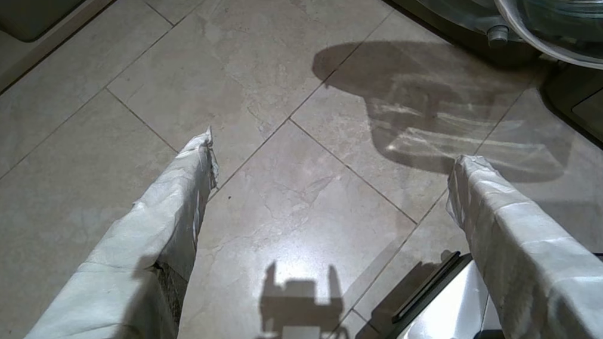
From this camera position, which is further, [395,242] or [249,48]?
[249,48]

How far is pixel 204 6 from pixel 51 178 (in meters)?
0.50

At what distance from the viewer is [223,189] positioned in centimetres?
78.4

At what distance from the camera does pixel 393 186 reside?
0.79m

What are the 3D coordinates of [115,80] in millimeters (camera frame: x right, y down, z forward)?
(-402, -192, 837)

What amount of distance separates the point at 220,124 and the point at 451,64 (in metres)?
0.52

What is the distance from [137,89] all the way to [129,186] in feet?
0.70

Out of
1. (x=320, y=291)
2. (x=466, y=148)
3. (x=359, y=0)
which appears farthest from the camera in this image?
(x=359, y=0)

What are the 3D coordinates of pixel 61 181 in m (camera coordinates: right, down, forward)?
(-0.484, 0.024, 0.773)

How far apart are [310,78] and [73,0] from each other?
521 millimetres

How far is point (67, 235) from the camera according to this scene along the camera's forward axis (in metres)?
0.75

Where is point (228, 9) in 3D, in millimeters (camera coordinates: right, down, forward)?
(-168, -369, 901)

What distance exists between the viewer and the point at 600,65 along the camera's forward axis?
36.4cm

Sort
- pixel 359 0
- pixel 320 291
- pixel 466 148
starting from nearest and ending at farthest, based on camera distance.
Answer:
pixel 320 291, pixel 466 148, pixel 359 0

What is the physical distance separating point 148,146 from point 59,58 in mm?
294

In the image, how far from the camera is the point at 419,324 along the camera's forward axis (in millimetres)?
462

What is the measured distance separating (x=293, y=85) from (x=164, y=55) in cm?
29.3

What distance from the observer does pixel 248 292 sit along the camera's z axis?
28.43 inches

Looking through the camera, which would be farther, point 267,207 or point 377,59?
point 377,59

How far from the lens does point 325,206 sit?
2.538 ft

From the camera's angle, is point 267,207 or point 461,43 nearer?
point 267,207

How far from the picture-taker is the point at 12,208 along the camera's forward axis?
29.95 inches

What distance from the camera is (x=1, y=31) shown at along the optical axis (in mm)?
807
